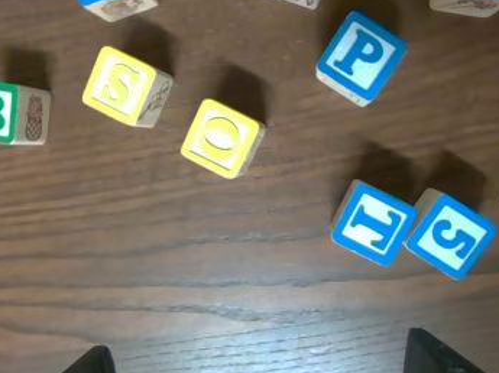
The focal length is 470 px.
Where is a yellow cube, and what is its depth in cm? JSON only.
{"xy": [224, 135], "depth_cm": 22.0}
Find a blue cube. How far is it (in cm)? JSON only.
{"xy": [362, 57], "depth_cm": 20.7}
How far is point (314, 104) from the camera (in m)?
0.242
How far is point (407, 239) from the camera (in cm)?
21.7
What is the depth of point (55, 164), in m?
0.267
